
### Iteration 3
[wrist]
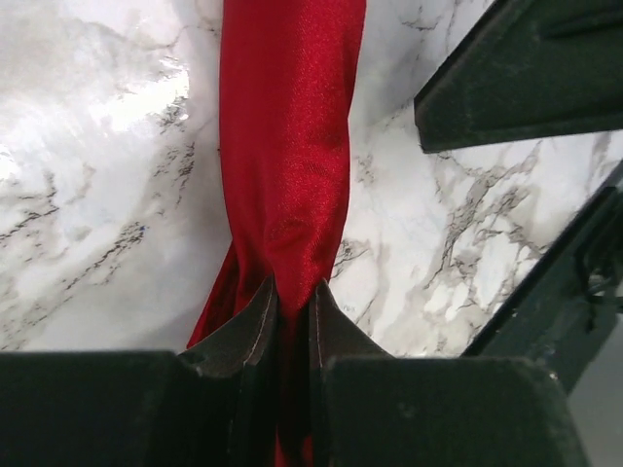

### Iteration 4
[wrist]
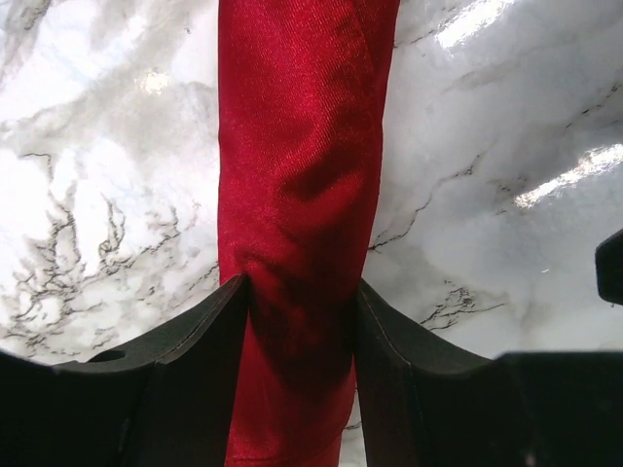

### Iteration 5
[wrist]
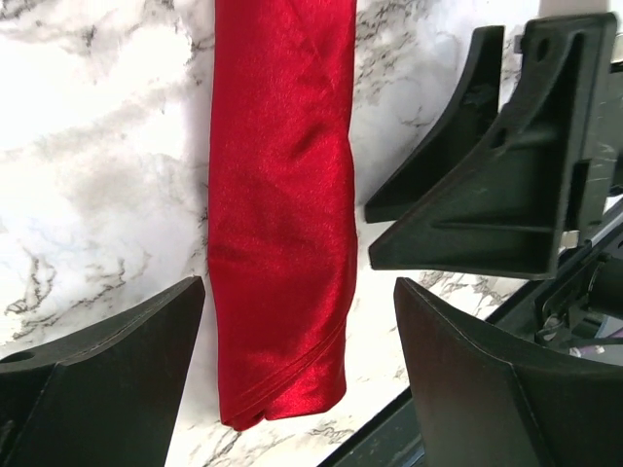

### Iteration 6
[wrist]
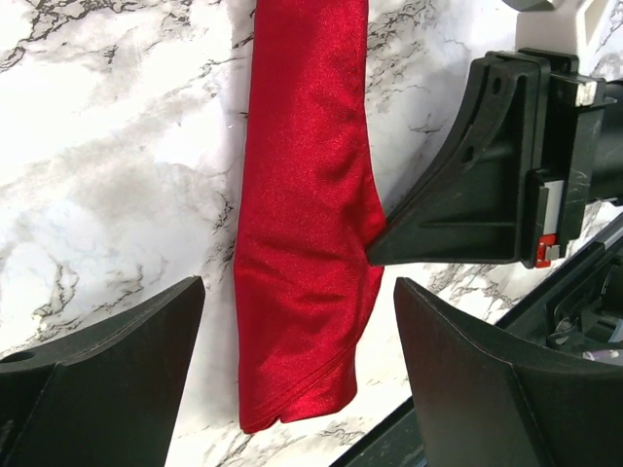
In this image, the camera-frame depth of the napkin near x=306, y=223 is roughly 185 mm.
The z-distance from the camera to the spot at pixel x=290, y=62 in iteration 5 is 164 mm.
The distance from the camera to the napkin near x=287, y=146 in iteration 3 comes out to 113 mm.
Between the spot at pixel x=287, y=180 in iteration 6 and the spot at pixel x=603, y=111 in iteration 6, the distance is 135 mm.
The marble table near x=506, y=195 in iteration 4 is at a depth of 130 mm.
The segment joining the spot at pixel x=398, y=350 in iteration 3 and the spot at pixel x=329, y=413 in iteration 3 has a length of 195 mm.
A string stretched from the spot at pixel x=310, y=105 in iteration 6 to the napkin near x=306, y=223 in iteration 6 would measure 55 mm.
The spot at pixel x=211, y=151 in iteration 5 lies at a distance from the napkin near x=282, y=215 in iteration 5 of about 44 mm.
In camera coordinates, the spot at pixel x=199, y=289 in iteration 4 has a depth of 170 mm.
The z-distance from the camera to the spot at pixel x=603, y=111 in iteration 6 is 155 mm.
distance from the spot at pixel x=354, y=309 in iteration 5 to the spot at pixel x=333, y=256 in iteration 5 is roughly 81 mm
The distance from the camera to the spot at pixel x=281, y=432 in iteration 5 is 246 mm.
